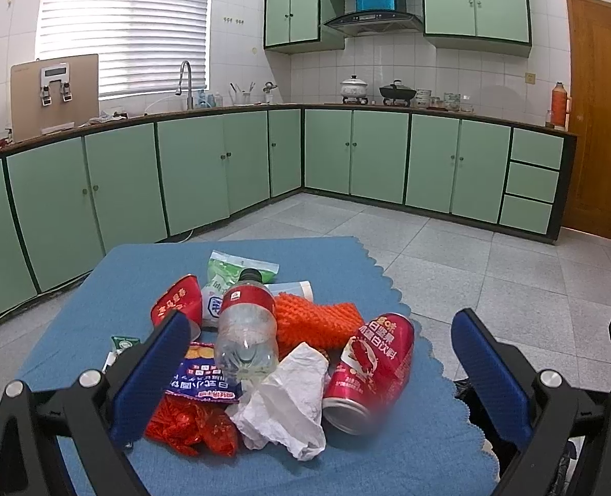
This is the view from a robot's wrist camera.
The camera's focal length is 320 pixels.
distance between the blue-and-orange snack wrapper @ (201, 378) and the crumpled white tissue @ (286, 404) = 9 cm
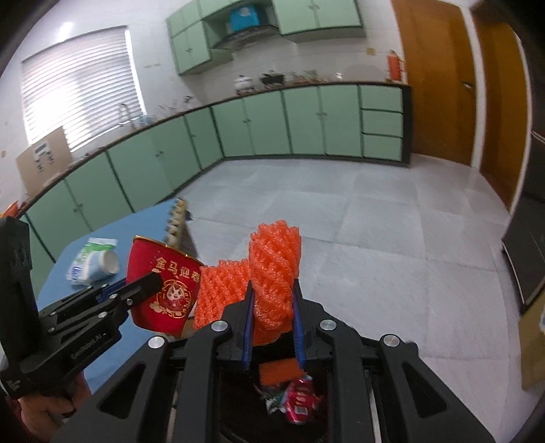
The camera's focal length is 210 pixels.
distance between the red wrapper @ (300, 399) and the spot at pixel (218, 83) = 331 cm
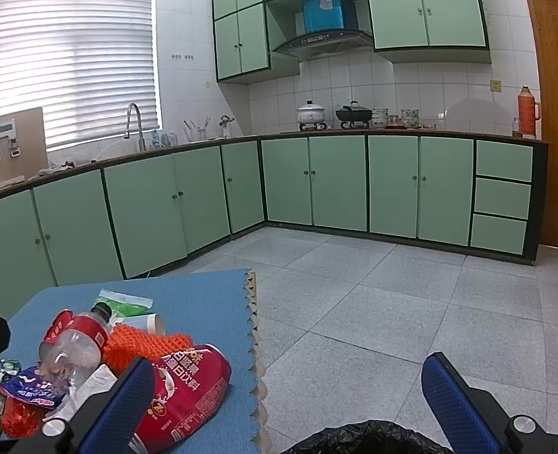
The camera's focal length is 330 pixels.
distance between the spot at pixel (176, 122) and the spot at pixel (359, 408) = 251 cm
